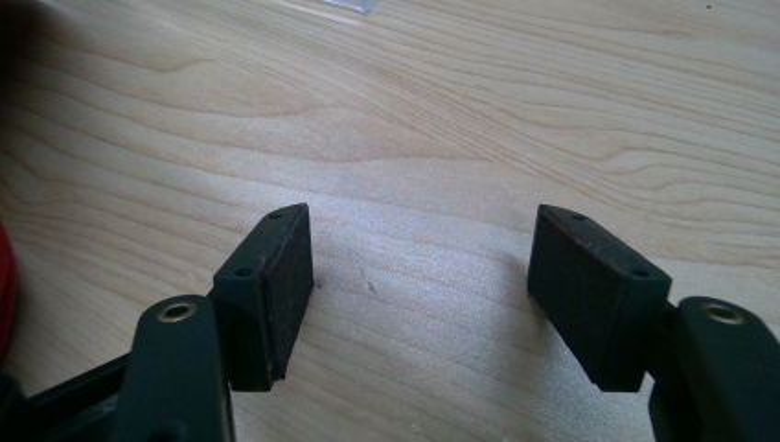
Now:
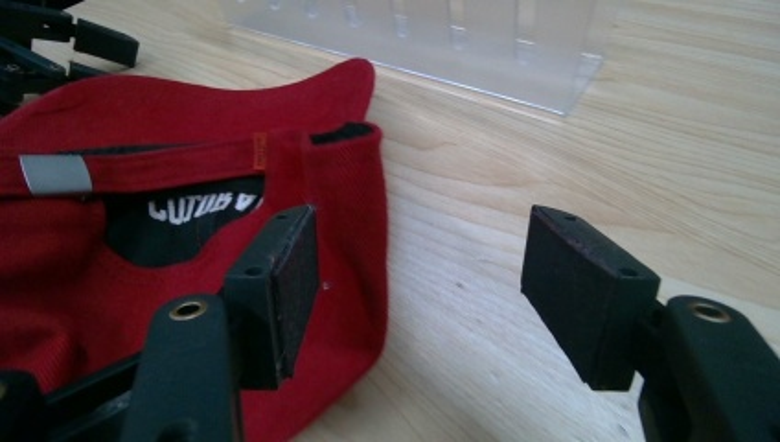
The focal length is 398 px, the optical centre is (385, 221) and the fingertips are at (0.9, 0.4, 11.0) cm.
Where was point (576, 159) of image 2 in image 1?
[376, 70]
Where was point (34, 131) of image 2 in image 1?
out of view
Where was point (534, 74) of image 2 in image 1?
out of view
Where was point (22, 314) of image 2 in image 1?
out of view
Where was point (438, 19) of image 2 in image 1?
out of view
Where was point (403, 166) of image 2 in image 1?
[130, 98]
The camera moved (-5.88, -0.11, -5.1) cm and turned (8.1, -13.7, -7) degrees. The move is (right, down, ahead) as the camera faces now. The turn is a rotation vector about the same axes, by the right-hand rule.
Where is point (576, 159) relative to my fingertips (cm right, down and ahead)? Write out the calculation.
In image 1: (376, 70)
Lens distortion: small
With the camera's turn undone = (376, 70) rotated by (-8.1, 13.7, 7) degrees = (486, 134)
Parallax in x = 486 − 576 = -90 px
Pixels from centre = 486 − 385 = 101 px
Depth = (focal length × move right − pixels from centre × move ahead) / parallax = (398 × (-5.88) − 101 × (-5.1)) / (-90) = (-2340.24 − (-515.1)) / (-90) = -1825.14 / (-90) = 20.3 cm
Right of the camera = (x − centre x) × depth / focal length = (576 − 385) × 20.3 / 398 = 9.7 cm
Down from the camera = (y − centre y) × depth / focal length = (159 − 221) × 20.3 / 398 = -3.2 cm
Offset = (right, down, depth) − fingertips = (9.7, -3.2, 20.3) − (0.9, 0.4, 11.0) = (8.8, -3.6, 9.3) cm
Would the fingertips close on that exact spot? no
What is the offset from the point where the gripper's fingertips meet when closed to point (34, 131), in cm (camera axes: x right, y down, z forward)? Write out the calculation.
In image 1: out of view, so can't triangulate
Estimated depth ≈ 20.1 cm
Right of the camera ≈ -18.0 cm
Down from the camera ≈ -4.6 cm
Offset = (right, down, depth) − fingertips = (-18.0, -4.6, 20.1) − (0.9, 0.4, 11.0) = (-18.9, -5.0, 9.1) cm
Would the fingertips close on that exact spot? no
